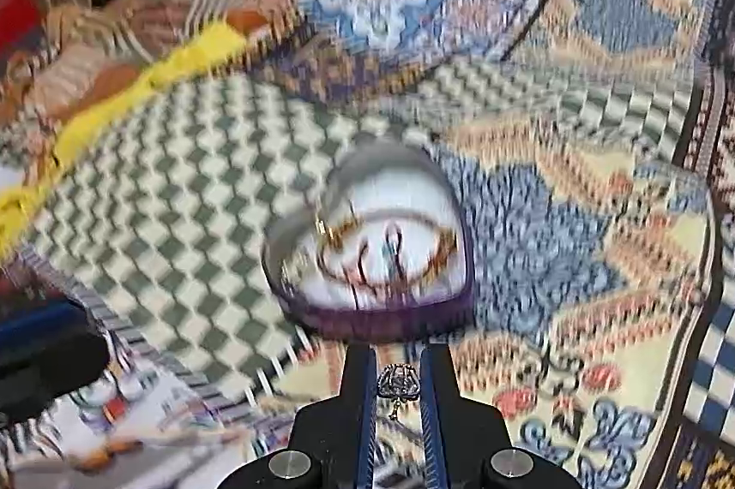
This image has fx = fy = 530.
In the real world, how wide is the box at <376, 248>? approx. 0.096 m
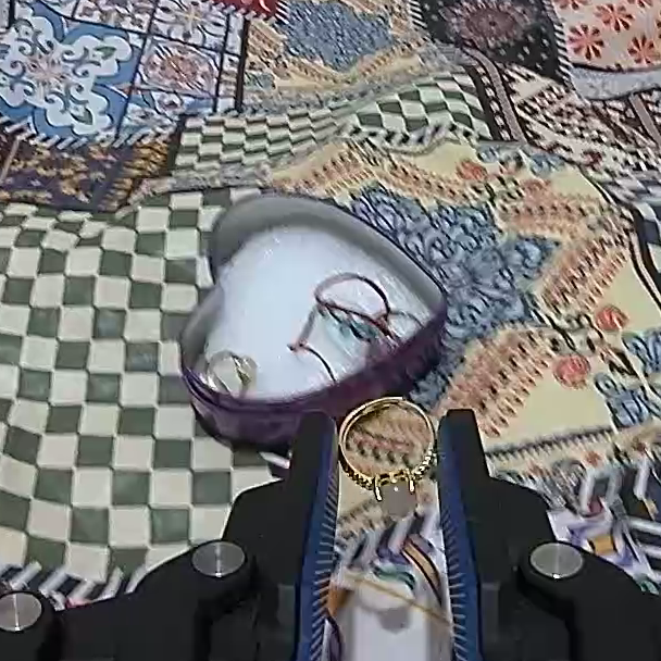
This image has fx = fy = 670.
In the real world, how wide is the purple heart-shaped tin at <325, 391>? approx. 0.092 m
